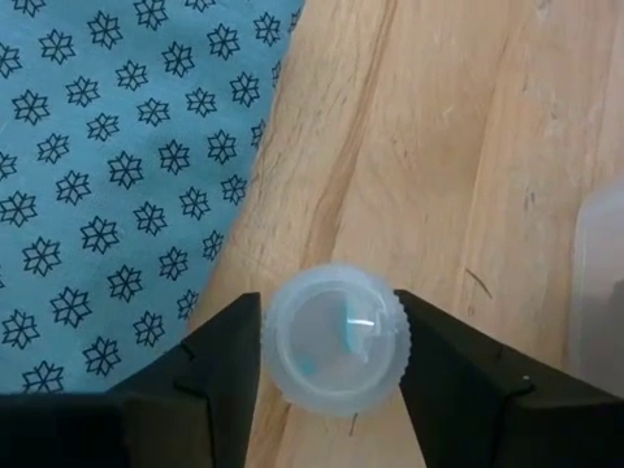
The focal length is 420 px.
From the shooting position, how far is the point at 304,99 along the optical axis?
170mm

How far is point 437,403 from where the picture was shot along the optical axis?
0.260 feet

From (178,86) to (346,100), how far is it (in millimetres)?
70

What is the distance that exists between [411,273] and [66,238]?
117 mm

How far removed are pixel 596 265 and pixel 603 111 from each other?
71 mm

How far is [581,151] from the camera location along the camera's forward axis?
18.3cm

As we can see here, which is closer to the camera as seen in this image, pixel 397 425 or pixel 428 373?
pixel 428 373

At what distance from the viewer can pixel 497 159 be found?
176 millimetres

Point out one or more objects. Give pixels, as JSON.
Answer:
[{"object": "white-capped clear vial", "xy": [334, 341]}]

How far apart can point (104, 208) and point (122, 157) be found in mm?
17

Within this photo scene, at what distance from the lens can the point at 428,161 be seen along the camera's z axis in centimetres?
17.2

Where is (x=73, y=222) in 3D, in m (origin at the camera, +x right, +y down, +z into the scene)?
(-0.066, -0.003, 0.112)

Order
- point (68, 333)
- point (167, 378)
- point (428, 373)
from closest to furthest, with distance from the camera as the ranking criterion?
point (167, 378)
point (428, 373)
point (68, 333)

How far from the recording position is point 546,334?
16.3 centimetres

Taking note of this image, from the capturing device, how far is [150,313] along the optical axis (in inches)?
4.75

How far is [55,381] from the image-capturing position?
0.340ft

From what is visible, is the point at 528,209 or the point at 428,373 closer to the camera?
the point at 428,373

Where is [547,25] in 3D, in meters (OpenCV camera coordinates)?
(0.105, -0.093, 0.195)
